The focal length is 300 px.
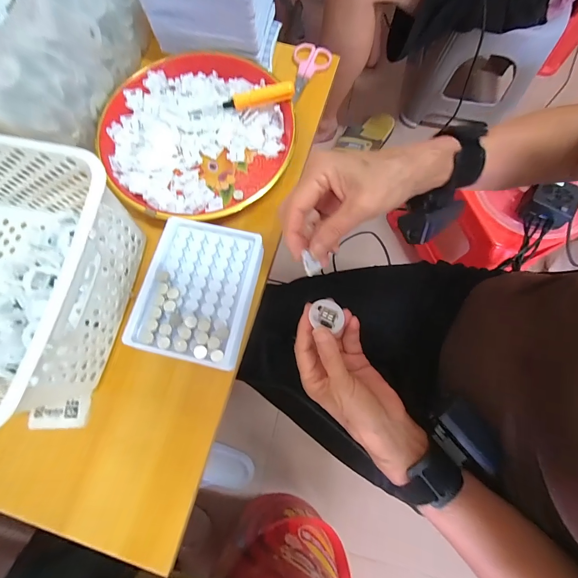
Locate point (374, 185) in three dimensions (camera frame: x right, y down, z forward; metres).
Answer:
(0.064, -0.077, 0.225)

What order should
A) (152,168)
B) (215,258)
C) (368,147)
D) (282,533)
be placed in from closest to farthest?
(215,258) < (152,168) < (282,533) < (368,147)

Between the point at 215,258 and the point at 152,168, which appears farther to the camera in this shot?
the point at 152,168

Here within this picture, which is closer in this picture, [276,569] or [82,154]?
[82,154]

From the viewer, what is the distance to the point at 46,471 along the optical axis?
27.3cm

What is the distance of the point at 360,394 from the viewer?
25.4 cm

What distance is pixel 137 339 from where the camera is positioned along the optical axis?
26.6cm

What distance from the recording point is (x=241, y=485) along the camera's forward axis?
0.70 metres

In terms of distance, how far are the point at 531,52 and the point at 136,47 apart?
889 mm

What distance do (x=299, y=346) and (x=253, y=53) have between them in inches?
13.98

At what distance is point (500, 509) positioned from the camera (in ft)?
0.82

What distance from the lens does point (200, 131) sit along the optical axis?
14.01 inches

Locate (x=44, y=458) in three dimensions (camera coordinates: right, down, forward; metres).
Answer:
(-0.225, 0.156, 0.278)

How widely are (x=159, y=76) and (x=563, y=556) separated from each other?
1.992 ft

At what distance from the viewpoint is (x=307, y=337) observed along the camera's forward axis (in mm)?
280

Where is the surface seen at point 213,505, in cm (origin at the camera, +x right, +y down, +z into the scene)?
(-17.7, 50.5, 70.6)

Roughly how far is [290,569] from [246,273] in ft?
1.55

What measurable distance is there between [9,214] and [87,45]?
20.1 centimetres

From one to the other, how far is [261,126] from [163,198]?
0.14 meters

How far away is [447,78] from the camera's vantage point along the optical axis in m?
0.81

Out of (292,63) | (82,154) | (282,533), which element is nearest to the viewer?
(82,154)

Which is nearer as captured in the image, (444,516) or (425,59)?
(444,516)

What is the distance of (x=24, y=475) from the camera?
27.3 centimetres
